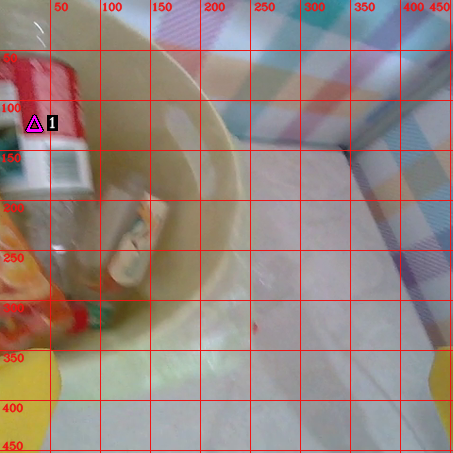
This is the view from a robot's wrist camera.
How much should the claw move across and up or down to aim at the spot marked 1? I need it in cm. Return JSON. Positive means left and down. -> {"left_cm": 13.5, "down_cm": -2.9}
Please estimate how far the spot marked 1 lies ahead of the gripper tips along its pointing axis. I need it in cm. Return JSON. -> {"estimate_cm": 17.7}
